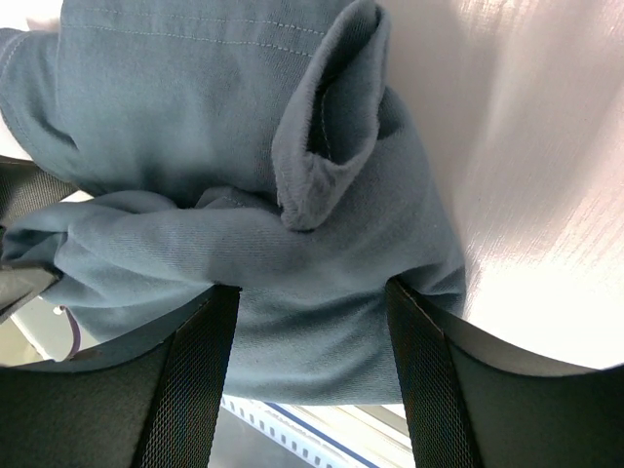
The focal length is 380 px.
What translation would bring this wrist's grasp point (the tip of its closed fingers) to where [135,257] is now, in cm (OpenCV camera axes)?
(-6.9, -0.8, 0.1)

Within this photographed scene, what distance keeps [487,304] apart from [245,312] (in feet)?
0.326

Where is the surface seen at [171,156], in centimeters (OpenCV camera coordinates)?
(-6.5, -3.6, 17.4)

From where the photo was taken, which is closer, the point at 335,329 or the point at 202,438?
the point at 202,438

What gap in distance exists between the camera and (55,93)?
0.629 feet

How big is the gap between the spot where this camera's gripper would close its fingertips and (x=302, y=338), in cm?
2.9

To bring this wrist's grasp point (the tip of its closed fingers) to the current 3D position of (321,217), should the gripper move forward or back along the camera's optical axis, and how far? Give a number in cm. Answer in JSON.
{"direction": "back", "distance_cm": 3.2}

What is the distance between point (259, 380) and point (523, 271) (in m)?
0.124

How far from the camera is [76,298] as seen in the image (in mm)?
204

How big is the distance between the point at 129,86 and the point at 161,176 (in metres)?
0.042

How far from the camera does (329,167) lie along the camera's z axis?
0.357 feet

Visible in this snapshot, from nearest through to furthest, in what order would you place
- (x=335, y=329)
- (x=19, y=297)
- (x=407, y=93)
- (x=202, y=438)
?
1. (x=202, y=438)
2. (x=407, y=93)
3. (x=335, y=329)
4. (x=19, y=297)

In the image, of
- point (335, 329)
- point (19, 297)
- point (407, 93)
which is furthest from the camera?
point (19, 297)

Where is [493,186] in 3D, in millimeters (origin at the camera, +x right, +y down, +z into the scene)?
(60, -16, 126)

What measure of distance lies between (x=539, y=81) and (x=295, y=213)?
7.8 centimetres

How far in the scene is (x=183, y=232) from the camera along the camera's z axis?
0.453 feet

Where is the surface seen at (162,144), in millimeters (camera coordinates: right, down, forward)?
(-69, -41, 174)

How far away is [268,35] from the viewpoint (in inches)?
5.11

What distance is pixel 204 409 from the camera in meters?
0.104

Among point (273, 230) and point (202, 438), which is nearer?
point (202, 438)

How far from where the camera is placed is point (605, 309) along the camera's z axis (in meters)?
0.131

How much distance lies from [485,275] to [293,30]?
11.3cm

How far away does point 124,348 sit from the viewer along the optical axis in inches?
3.11

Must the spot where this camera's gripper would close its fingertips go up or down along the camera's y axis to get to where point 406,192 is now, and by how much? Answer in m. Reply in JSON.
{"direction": "up", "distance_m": 0.030}

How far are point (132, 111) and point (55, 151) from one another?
0.075m

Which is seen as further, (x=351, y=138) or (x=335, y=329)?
(x=335, y=329)

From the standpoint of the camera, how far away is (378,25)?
10.8cm
